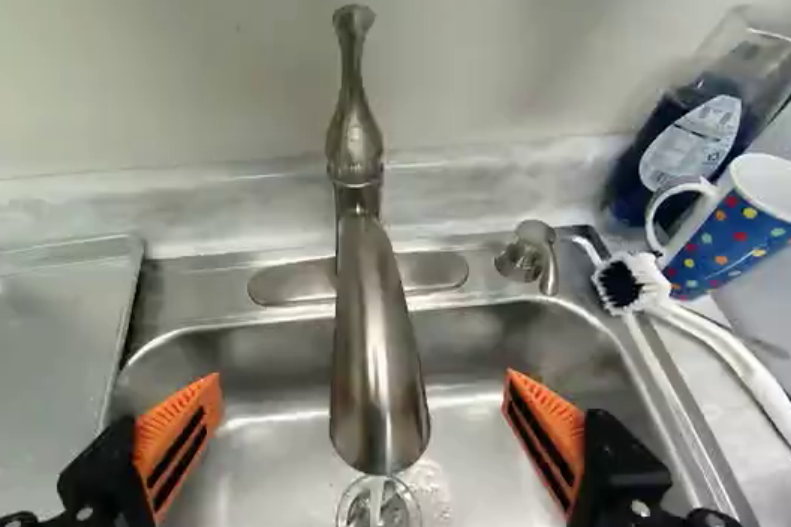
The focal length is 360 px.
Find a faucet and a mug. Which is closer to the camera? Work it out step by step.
Faucet: pixel (379, 406), depth: about 16.1 cm
Mug: pixel (766, 201), depth: about 29.9 cm
Comparison: 16.1 < 29.9
Closer to the camera: faucet
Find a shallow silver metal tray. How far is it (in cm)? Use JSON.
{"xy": [0, 391], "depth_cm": 35.5}
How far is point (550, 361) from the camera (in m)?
0.463
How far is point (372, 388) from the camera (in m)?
0.162
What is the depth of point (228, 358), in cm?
44.3
